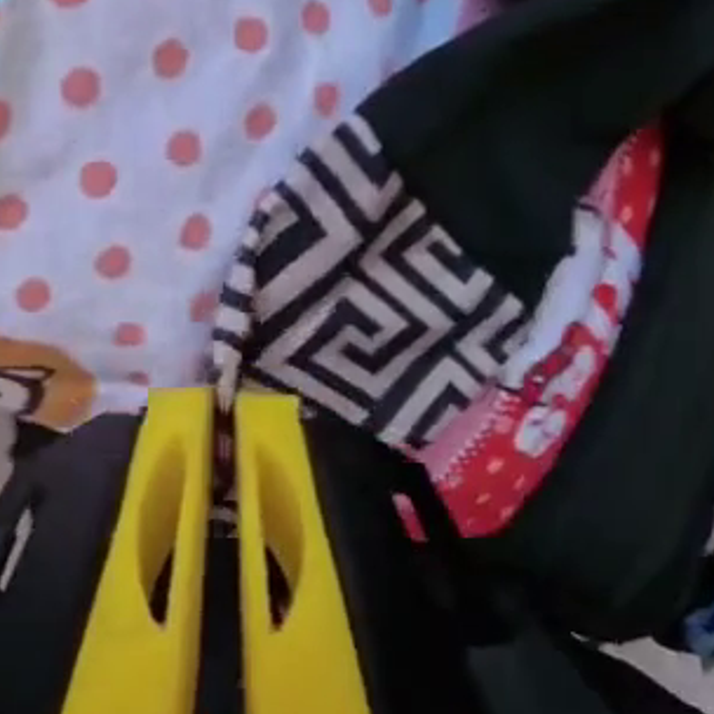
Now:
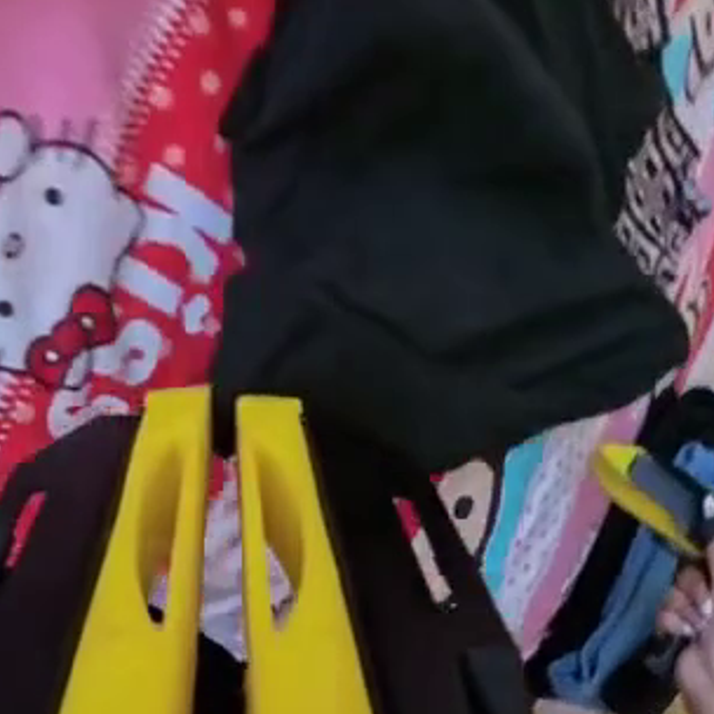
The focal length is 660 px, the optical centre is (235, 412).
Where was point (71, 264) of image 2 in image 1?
[575, 304]
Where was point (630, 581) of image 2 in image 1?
out of view
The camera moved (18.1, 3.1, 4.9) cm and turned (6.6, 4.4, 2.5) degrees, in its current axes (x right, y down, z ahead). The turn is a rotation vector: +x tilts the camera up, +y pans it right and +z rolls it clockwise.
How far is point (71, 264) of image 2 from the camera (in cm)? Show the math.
Same point in image 1: (575, 304)
Lens distortion: too large to triangulate
Depth by eye: about 22.4 cm
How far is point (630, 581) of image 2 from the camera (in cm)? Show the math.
Same point in image 1: out of view, so can't triangulate
Depth by eye: about 61.3 cm
